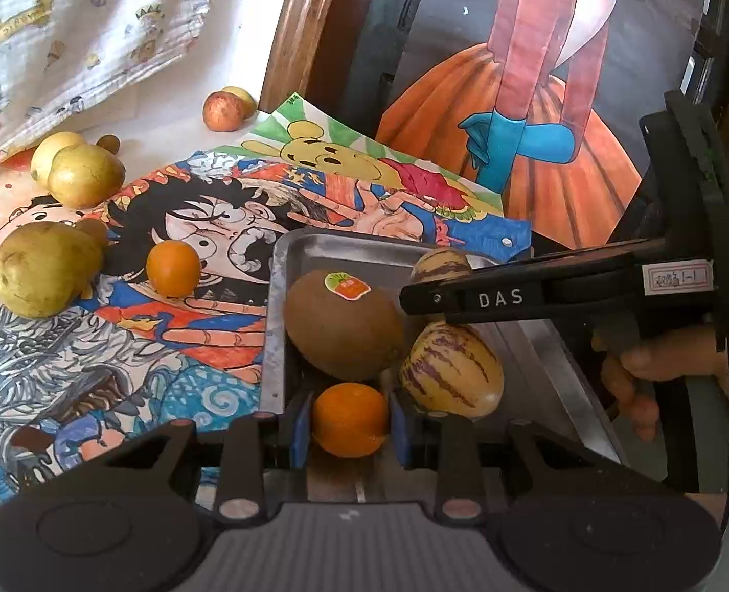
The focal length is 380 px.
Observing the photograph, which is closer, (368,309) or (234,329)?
(368,309)

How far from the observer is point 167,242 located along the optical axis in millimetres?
195

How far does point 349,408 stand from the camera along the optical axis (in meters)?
0.132

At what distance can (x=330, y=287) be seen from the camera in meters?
0.173

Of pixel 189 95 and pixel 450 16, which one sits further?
pixel 450 16

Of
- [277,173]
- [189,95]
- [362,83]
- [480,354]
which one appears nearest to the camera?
[480,354]

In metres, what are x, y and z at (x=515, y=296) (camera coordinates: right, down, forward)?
(0.059, 0.000, 0.141)

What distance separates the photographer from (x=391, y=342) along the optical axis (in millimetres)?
175

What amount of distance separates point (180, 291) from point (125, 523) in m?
0.168

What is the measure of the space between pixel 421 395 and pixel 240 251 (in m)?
0.166

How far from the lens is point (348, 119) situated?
0.754 meters

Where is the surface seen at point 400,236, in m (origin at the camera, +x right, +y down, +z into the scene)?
(0.032, -0.052, 0.330)

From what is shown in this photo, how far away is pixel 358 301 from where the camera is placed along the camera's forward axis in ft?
0.562

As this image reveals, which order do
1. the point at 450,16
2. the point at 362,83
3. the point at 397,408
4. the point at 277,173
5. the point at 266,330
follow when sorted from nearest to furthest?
the point at 397,408 < the point at 266,330 < the point at 277,173 < the point at 450,16 < the point at 362,83

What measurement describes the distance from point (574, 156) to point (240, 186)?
2.265 ft

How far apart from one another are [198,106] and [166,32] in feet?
0.538

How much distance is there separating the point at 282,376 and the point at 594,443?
18.4 cm

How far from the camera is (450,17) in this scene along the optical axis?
0.587 m

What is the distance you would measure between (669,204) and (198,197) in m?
0.325

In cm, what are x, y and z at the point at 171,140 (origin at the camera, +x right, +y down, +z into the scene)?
(-23.8, -19.5, 39.9)

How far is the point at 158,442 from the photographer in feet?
0.262

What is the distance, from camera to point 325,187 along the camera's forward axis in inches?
14.05

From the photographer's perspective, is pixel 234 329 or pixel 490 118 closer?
pixel 234 329
